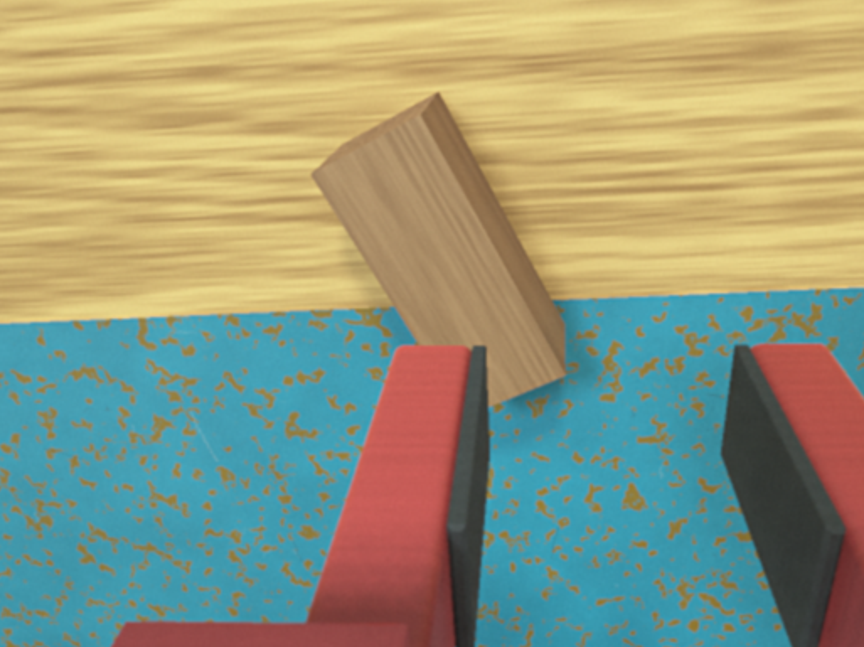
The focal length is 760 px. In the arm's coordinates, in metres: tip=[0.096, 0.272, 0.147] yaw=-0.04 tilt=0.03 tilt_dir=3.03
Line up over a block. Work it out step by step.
Block: at (445, 246)
Spot straight below the gripper: (579, 151)
Offset right in the picture ~ -0.037 m
Offset up in the picture ~ -0.018 m
Picture right, in the arm's axes = (cos(yaw), sin(yaw)) = (cos(-0.04), sin(-0.04)) = (0.999, -0.040)
Picture up, in the arm's axes = (-sin(yaw), cos(yaw)) = (0.040, 0.999)
Move = offset right * picture right + offset up * picture up = -0.037 * (0.999, -0.040) + (-0.018) * (0.040, 0.999) = (-0.038, -0.017) m
New position = tip + move = (0.096, 0.272) + (-0.038, -0.017) = (0.058, 0.255) m
Distance to move = sqrt((-0.038)**2 + (-0.017)**2) = 0.042 m
Already lined up (within 0.02 m)? 0.042 >= 0.02, so no
